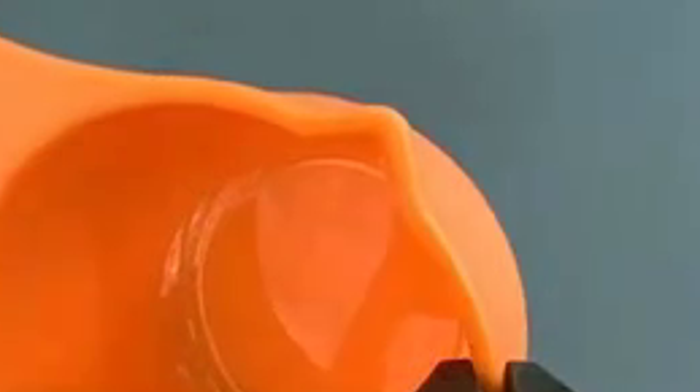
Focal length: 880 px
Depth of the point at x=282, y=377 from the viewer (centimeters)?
13.8 cm
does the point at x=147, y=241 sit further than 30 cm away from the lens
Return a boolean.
false
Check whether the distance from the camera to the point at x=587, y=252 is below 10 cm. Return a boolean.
false
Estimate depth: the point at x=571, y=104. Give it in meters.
0.269 m
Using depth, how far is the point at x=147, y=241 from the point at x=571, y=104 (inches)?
6.6 in
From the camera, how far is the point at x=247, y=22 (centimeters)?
29.9 cm
